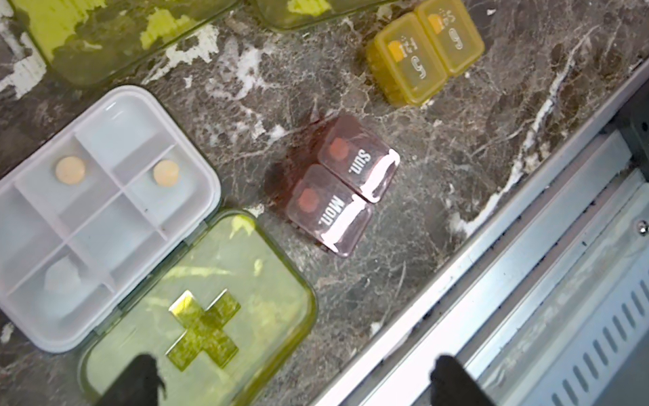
What's the distance to the surface at (488, 341) from the camera position?
[A] 29.1 cm
[B] 51.4 cm
Answer:
[A] 29.1 cm
Depth of the cross-marked lime lid located at (200, 335) from the viewer?
[A] 39.3 cm
[B] 70.0 cm
[C] 22.1 cm
Answer:
[C] 22.1 cm
How far does the camera sit from the surface at (358, 350)?
[A] 3.2 cm
[B] 12.9 cm
[C] 25.8 cm
[D] 6.4 cm
Answer:
[C] 25.8 cm
Is the surface at (173, 260) located more distant from the camera compared to the surface at (451, 251)?
[A] Yes
[B] No
Answer:
[B] No
